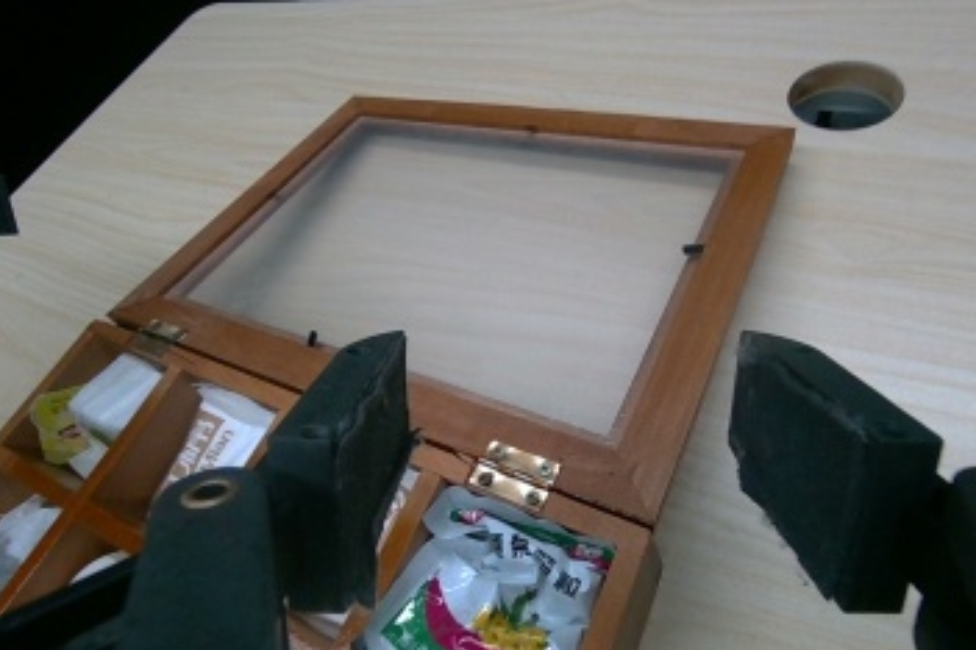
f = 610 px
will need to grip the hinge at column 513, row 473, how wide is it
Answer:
0.015 meters
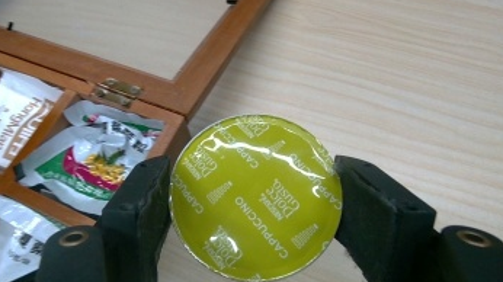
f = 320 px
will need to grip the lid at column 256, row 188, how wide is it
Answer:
0.047 meters
